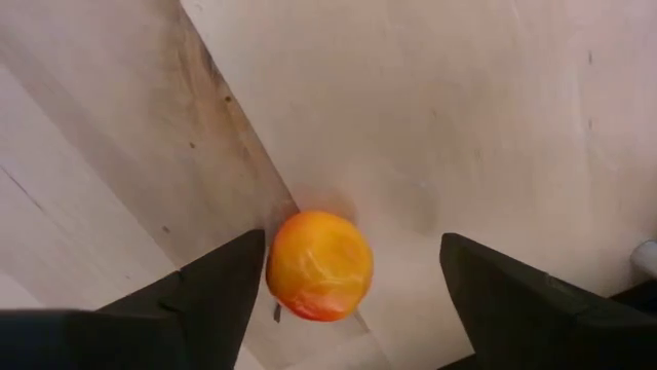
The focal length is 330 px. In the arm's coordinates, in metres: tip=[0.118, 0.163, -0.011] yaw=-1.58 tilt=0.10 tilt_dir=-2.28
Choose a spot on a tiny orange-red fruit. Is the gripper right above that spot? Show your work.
Tiny orange-red fruit: pixel (320, 255)
Where the gripper would land: (358, 244)
Error right in the picture ≈ -0.013 m
Error up in the picture ≈ 0.007 m (measured in the arm's xy plane; from this camera angle, the point appears below the landing spot)
Picture right, in the arm's axes = (cos(yaw), sin(yaw)) = (cos(-1.58), sin(-1.58)) = (-0.009, -1.000)
Picture up, in the arm's axes = (-sin(yaw), cos(yaw)) = (1.000, -0.009)
Move = error right · picture right + error up · picture up = -0.013 · (-0.009, -1.000) + 0.007 · (1.000, -0.009) = (0.007, 0.013) m
Target = tip + move = (0.118, 0.163) + (0.007, 0.013) = (0.125, 0.176) m
Length of the move = √(0.007² + 0.013²) = 0.015 m
Lined up (within 0.02 m)? 0.015 < 0.02, so yes
